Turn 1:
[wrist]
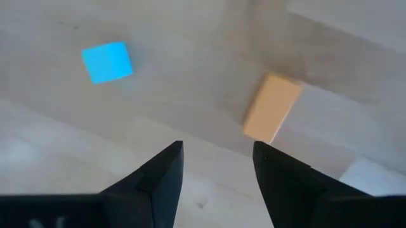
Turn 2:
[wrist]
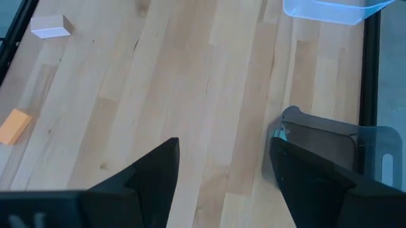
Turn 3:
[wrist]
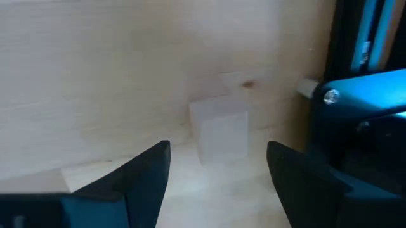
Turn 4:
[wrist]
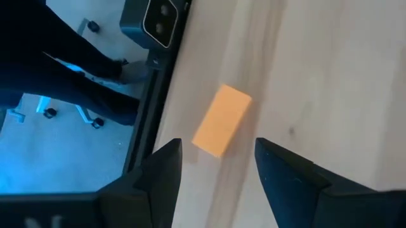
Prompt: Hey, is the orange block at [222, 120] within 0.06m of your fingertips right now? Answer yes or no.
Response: No

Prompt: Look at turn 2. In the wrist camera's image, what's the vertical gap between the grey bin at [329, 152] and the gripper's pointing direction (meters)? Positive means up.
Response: -0.16

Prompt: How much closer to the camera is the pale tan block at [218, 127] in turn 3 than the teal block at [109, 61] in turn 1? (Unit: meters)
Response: 0.06

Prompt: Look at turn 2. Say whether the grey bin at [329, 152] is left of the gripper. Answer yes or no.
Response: No

